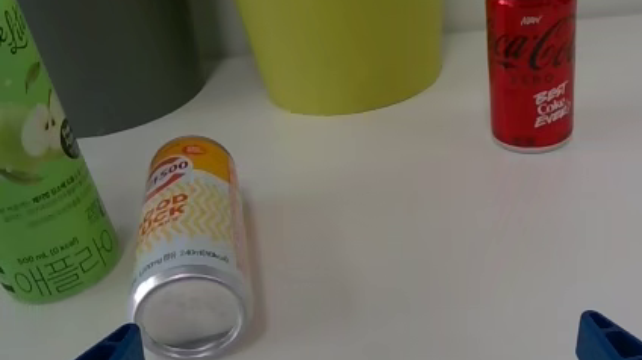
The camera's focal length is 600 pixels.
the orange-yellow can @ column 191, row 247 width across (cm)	5.0
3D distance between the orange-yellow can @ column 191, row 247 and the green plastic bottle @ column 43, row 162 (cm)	9.7
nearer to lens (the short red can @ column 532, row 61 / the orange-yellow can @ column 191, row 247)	orange-yellow can
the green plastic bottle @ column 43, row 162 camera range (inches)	11.4
